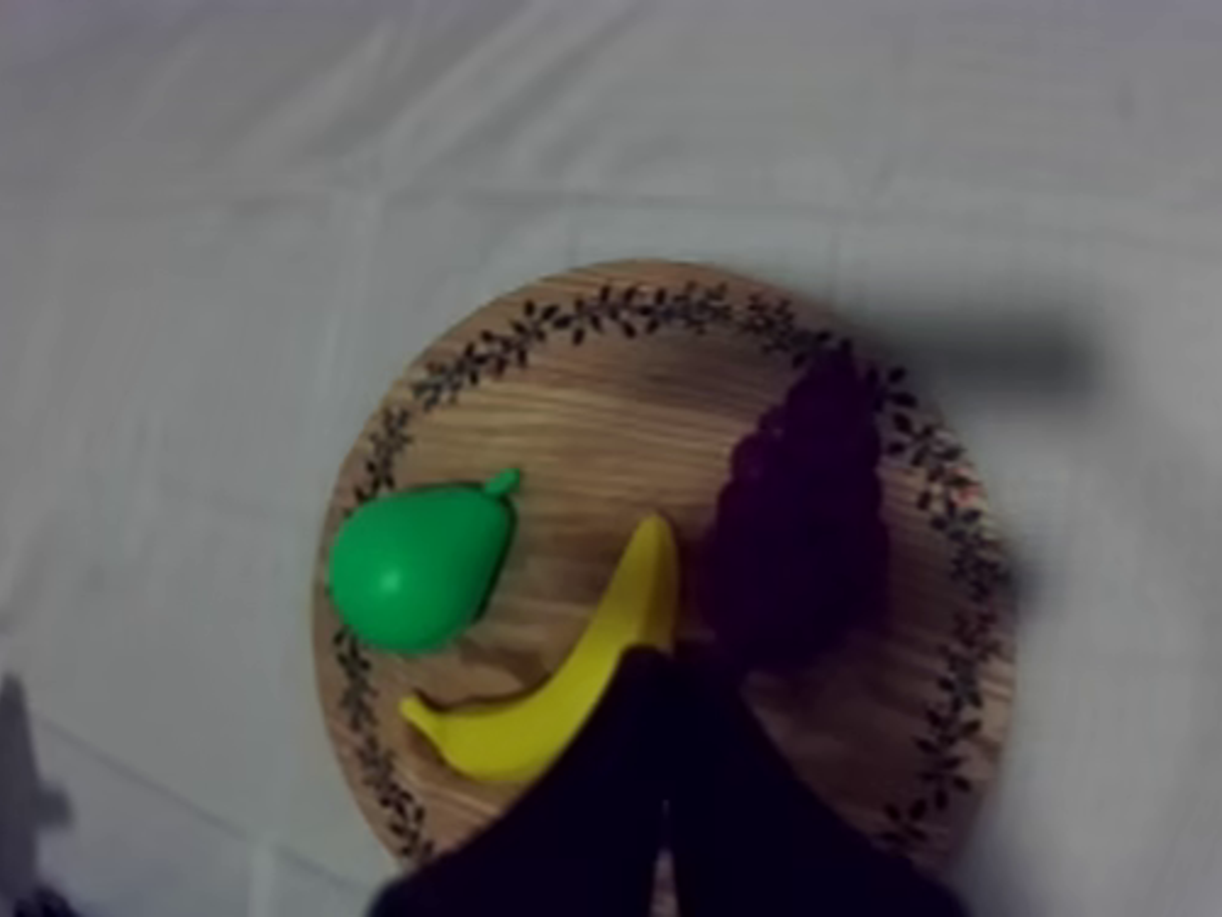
the grapes real width ... 6 centimetres
the board depth from viewpoint ... 39 centimetres
est. length of the grapes ... 9 centimetres
range to the pear ... 36 centimetres
the grapes observed depth ... 33 centimetres
